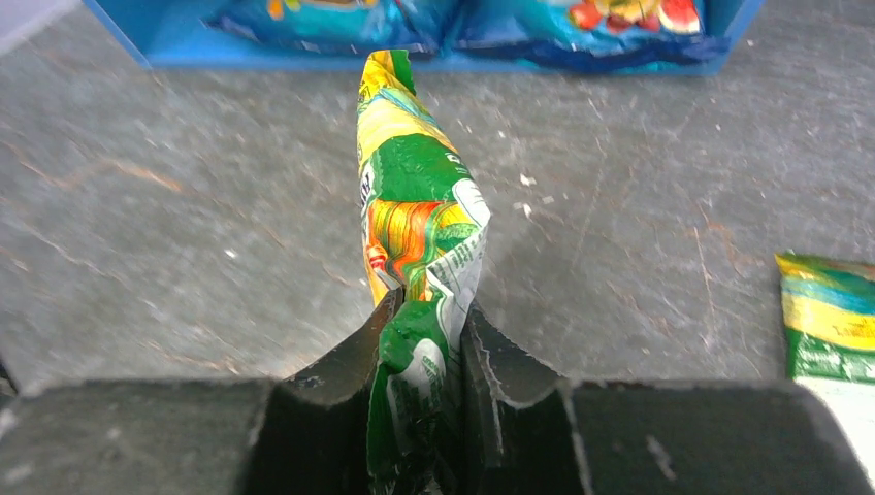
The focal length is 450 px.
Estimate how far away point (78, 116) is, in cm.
40.1
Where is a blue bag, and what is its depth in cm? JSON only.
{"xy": [323, 26], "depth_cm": 35.9}
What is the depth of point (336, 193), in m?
0.34
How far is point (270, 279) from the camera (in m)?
0.32
